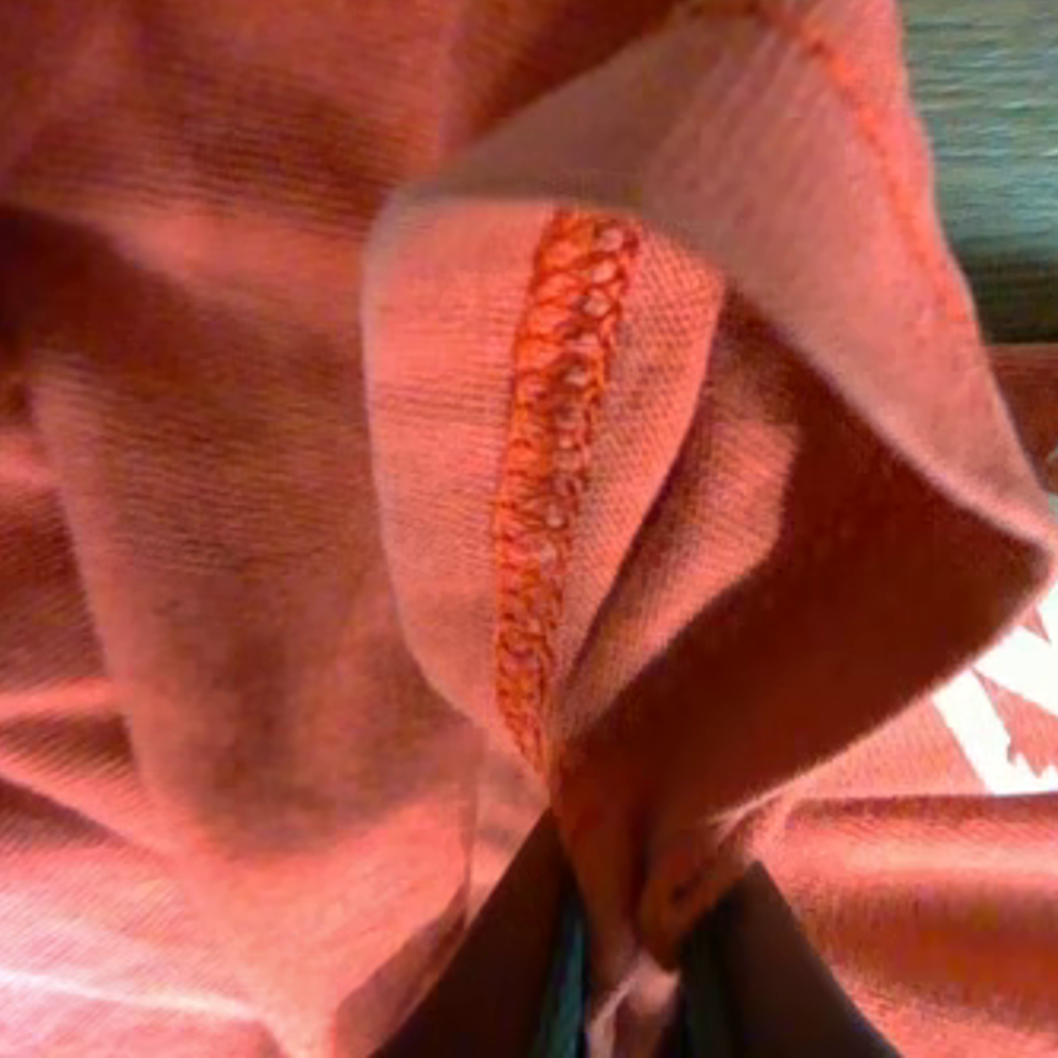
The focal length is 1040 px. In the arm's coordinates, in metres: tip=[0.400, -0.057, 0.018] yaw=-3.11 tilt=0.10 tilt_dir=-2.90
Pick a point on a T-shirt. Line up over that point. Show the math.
T-shirt: at (347, 452)
Spot straight below the gripper: (623, 751)
Error right in the image ≈ -0.025 m
Error up in the image ≈ 0.034 m
Image right, in the arm's axes = (cos(yaw), sin(yaw)) = (cos(-3.11), sin(-3.11)) = (-1.000, -0.032)
Image up, in the arm's axes = (-sin(yaw), cos(yaw)) = (0.032, -1.000)
Move = error right × image right + error up × image up = -0.025 × (-1.000, -0.032) + 0.034 × (0.032, -1.000) = (0.026, -0.033) m
New position = tip + move = (0.400, -0.057) + (0.026, -0.033) = (0.426, -0.090) m
Distance to move = √(0.026² + (-0.033)²) = 0.042 m
Lined up to begin with (within 0.02 m)? 0.042 ≥ 0.02, so no
